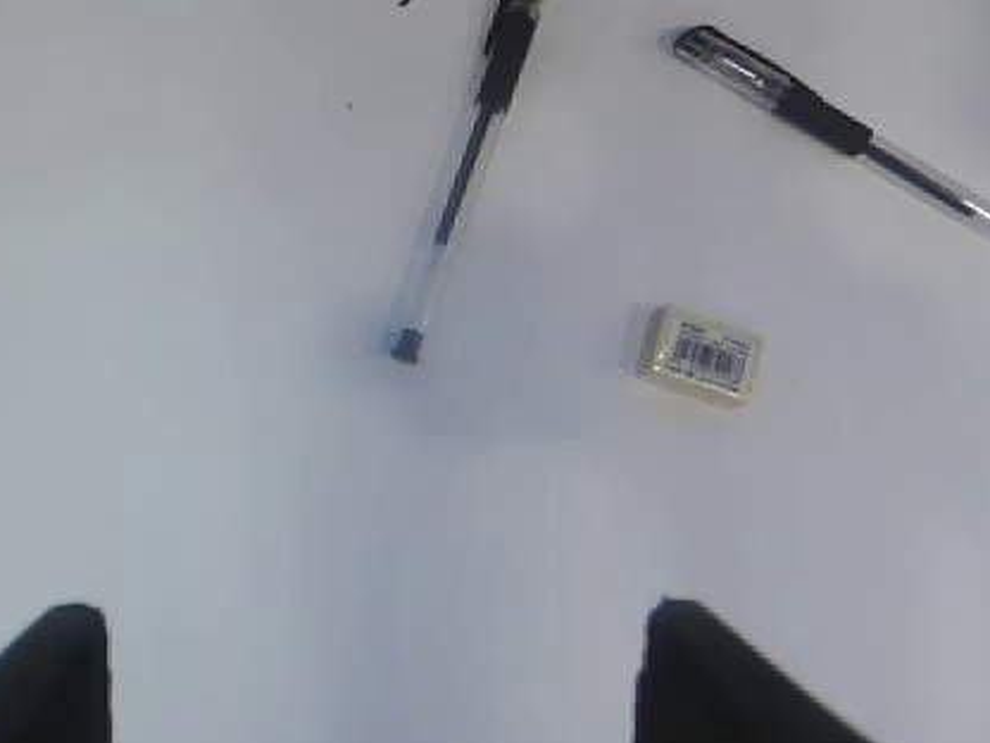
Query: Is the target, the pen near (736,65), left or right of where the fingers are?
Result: Right for the pen near (736,65).
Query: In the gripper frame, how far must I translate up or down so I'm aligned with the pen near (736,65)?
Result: 3.2 centimetres up.
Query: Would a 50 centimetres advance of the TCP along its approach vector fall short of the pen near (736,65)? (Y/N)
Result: N
